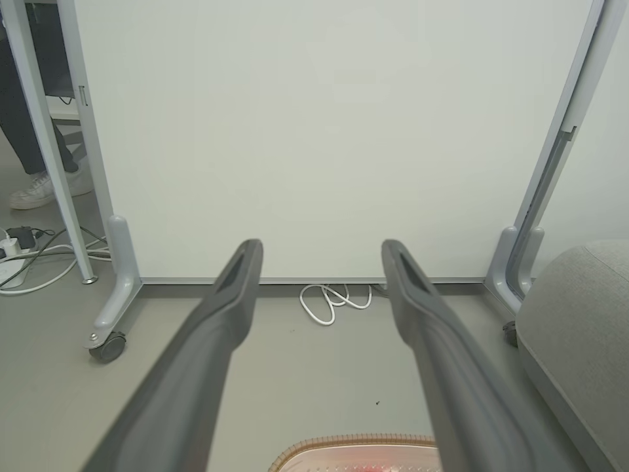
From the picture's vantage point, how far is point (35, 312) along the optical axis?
2.591 ft

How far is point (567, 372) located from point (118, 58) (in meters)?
0.947

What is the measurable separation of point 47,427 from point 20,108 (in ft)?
3.808

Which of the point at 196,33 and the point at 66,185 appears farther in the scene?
the point at 66,185

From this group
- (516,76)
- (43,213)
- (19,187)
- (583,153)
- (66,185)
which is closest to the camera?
(516,76)

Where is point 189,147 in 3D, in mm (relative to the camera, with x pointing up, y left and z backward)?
(180, 252, -651)

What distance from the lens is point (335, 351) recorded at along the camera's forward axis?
72.3 cm

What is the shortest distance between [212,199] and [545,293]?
2.281 ft

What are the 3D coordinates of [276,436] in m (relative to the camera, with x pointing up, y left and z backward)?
(-0.347, 0.064, -0.556)

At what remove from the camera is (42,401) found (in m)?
0.592

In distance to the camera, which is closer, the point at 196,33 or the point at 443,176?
the point at 196,33

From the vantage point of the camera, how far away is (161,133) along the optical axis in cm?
63.6

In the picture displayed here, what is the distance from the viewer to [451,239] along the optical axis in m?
0.797

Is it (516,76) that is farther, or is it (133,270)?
(133,270)

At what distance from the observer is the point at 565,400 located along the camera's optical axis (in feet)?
1.621

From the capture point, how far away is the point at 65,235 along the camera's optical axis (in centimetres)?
109.5

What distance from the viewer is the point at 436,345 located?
6.4 cm

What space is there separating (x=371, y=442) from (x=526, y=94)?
713mm

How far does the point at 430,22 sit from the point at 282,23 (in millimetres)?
273

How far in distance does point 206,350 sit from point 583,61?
885mm

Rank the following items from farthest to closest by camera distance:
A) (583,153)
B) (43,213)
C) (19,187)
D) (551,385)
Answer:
1. (19,187)
2. (43,213)
3. (583,153)
4. (551,385)

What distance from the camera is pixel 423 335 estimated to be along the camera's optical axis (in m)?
0.068

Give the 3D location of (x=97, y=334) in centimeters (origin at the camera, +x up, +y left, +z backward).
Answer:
(-19.7, 43.2, -65.5)
